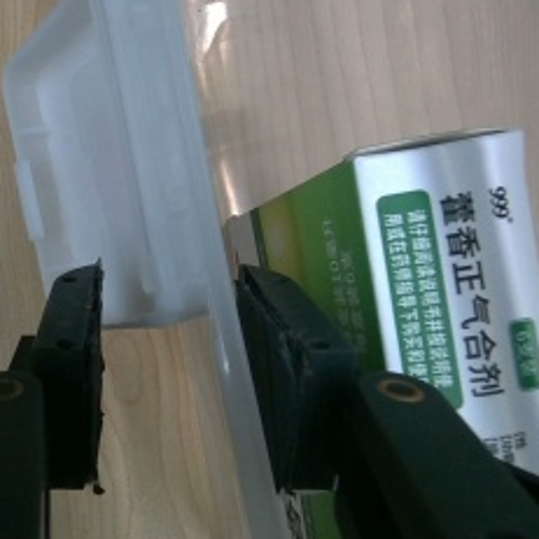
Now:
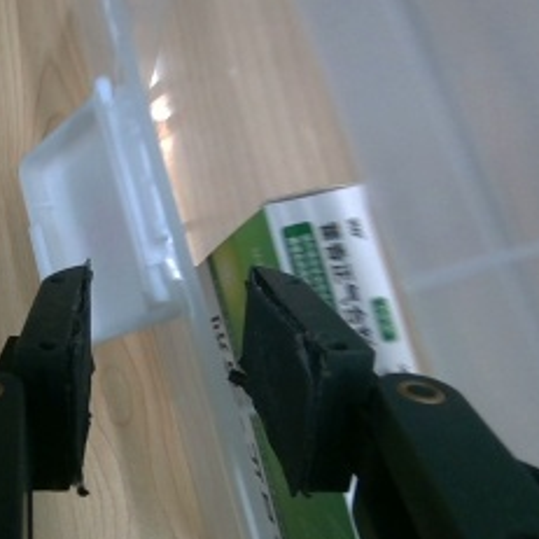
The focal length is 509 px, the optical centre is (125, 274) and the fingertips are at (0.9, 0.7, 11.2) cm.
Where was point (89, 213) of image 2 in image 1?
[91, 148]
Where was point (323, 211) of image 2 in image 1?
[449, 170]
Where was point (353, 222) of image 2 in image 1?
[499, 194]
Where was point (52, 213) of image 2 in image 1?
[46, 142]
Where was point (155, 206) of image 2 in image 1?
[172, 156]
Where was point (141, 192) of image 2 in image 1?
[151, 133]
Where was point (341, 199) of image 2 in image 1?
[483, 154]
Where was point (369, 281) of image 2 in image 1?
[511, 286]
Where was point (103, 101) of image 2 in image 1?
out of view
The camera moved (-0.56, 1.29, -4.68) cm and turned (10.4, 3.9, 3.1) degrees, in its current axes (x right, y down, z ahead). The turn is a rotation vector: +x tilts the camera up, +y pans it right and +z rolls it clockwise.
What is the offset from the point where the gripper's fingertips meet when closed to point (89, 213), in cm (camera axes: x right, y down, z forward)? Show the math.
Same point in image 1: (91, 148)
Lens distortion: small
With the camera's turn undone = (91, 148) rotated by (-10.4, -3.9, -3.1) degrees = (53, 245)
Parallax in x = 53 - 89 = -36 px
Pixels from centre = 53 - 125 = -72 px
Depth = (focal length · move right - pixels from centre · move ahead) / parallax = (509 · (-0.56) - (-72) · (-4.68)) / (-36) = (-285.04 - 336.96) / (-36) = -622 / (-36) = 17.3 cm
Right of the camera = (x - centre x) · depth / focal length = (89 - 125) · 17.3 / 509 = -1.2 cm
Down from the camera = (y - centre y) · depth / focal length = (213 - 274) · 17.3 / 509 = -2.1 cm
From the fingertips = (right, down, depth) - fingertips = (-1.2, -2.1, 17.3) - (0.9, 0.7, 11.2) = (-2.1, -2.8, 6.1) cm
Between the fingers? no
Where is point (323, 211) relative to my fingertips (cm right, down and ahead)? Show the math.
Same point in image 1: (449, 170)
Lens distortion: small
With the camera's turn undone = (449, 170) rotated by (-10.4, -3.9, -3.1) degrees = (393, 251)
Parallax in x = 393 - 323 = 70 px
Pixels from centre = 393 - 125 = 268 px
Depth = (focal length · move right - pixels from centre · move ahead) / parallax = (509 · (-0.56) - 268 · (-4.68)) / 70 = (-285.04 - (-1254.24)) / 70 = 969.2 / 70 = 13.8 cm
Right of the camera = (x - centre x) · depth / focal length = (323 - 125) · 13.8 / 509 = 5.4 cm
Down from the camera = (y - centre y) · depth / focal length = (211 - 274) · 13.8 / 509 = -1.7 cm
From the fingertips = (right, down, depth) - fingertips = (5.4, -1.7, 13.8) - (0.9, 0.7, 11.2) = (4.5, -2.4, 2.6) cm
Between the fingers? no
